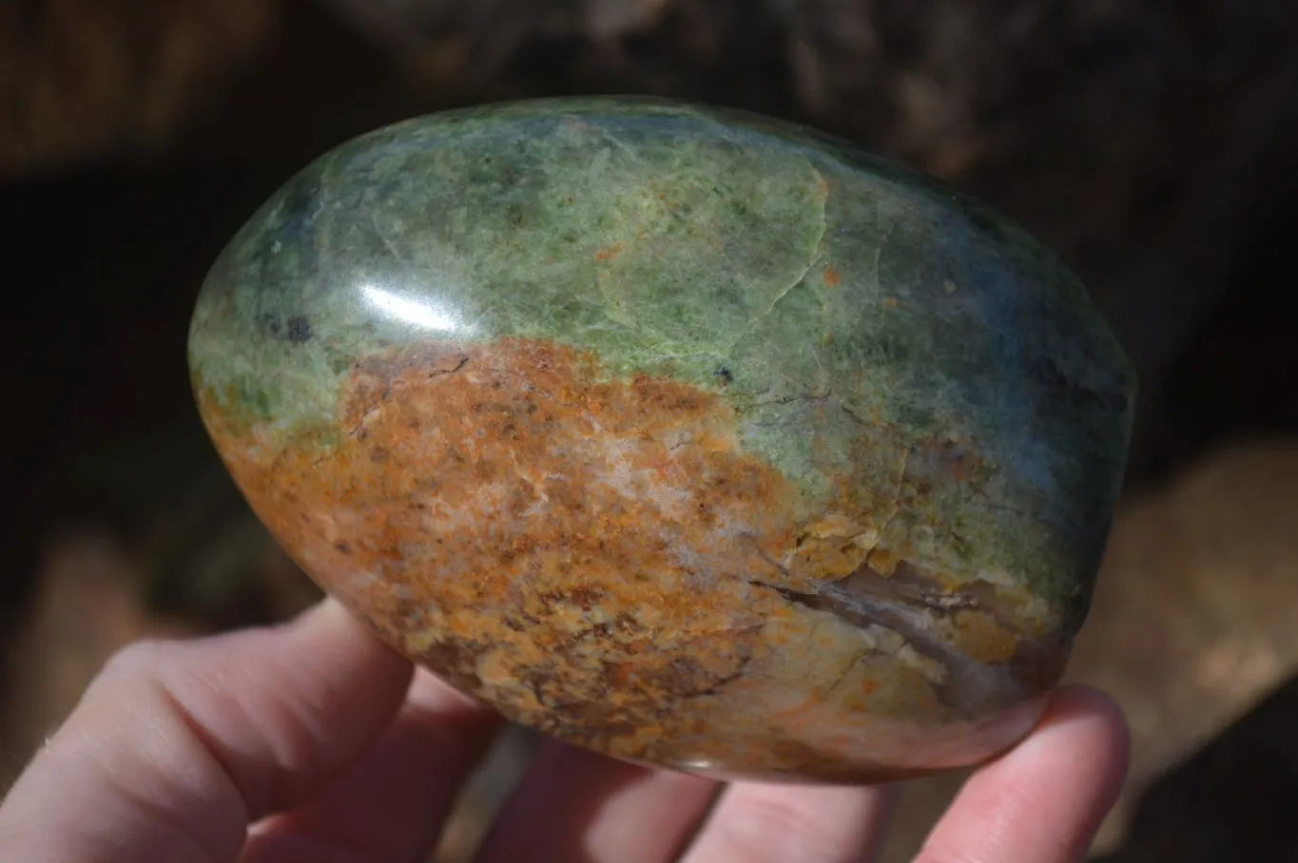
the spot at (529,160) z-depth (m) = 0.18
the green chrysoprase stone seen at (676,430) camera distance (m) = 0.17
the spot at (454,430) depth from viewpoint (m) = 0.17
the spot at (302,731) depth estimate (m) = 0.20
